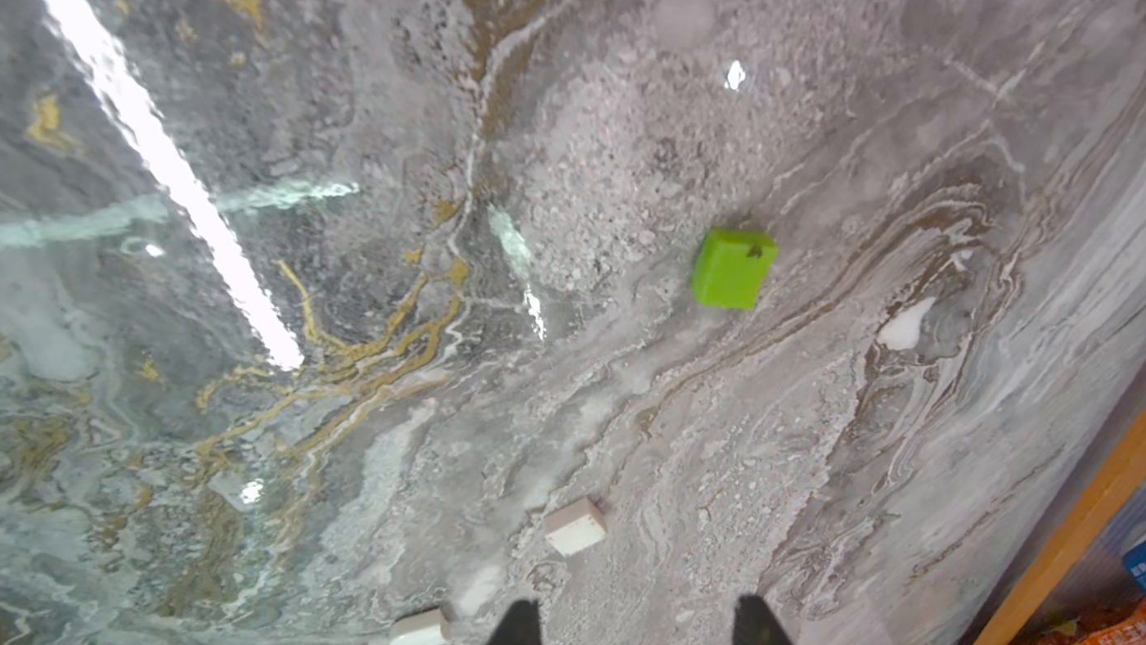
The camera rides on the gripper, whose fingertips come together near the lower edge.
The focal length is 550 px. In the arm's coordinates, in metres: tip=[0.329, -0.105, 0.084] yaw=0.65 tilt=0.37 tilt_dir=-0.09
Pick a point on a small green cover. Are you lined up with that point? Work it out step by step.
Small green cover: pixel (739, 253)
Going straight down, the gripper lands at: (565, 336)
Gap right in the image: about 0.044 m
Gap up in the image: about 0.022 m
Image right, in the arm's axes = (cos(yaw), sin(yaw)) = (cos(0.65), sin(0.65)) = (0.796, 0.605)
Image up, in the arm's axes = (-sin(yaw), cos(yaw)) = (-0.605, 0.796)
Move = gap right * image right + gap up * image up = 0.044 * (0.796, 0.605) + 0.022 * (-0.605, 0.796) = (0.022, 0.044) m
Goal = tip + move = (0.329, -0.105) + (0.022, 0.044) = (0.351, -0.061) m
Length of the move = sqrt(0.022^2 + 0.044^2) = 0.049 m
Lined up (within 0.02 m)? 0.049 >= 0.02, so no
